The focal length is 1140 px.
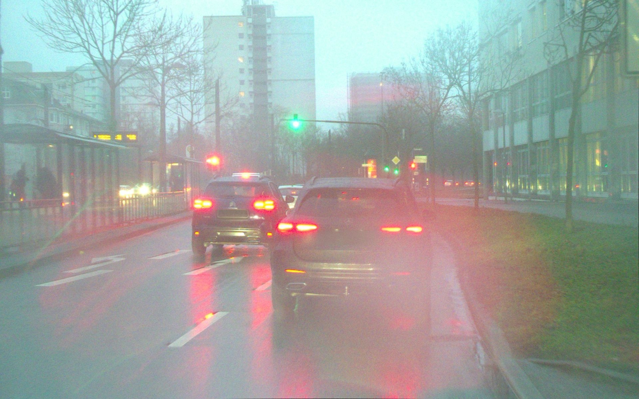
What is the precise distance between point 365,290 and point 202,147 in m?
52.9

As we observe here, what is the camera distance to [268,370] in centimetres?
1225

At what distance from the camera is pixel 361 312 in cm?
1226

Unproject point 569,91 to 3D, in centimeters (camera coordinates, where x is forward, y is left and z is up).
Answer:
(1019, -225, 92)

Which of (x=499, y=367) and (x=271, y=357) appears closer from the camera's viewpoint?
(x=499, y=367)

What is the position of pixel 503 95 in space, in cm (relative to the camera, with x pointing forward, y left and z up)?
(1027, -167, 89)

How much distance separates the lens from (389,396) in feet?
39.9

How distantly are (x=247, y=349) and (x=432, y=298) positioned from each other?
6.72ft

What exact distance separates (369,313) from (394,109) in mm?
2832

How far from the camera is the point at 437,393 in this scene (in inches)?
476

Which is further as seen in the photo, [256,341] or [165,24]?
[165,24]

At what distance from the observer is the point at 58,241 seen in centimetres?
2498

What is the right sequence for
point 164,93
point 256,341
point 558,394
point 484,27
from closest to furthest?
1. point 558,394
2. point 484,27
3. point 256,341
4. point 164,93

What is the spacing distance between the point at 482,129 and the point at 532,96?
53 centimetres

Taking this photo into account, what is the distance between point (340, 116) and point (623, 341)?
13.0 feet

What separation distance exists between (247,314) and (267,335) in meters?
0.31

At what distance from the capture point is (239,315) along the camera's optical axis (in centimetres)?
1216

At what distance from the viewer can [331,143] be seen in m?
12.3

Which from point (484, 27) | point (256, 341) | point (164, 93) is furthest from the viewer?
point (164, 93)

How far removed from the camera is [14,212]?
20.9 m

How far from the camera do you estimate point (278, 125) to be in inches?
482

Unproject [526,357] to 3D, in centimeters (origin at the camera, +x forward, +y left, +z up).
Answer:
(1026, -188, -145)

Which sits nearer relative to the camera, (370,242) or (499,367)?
(499,367)
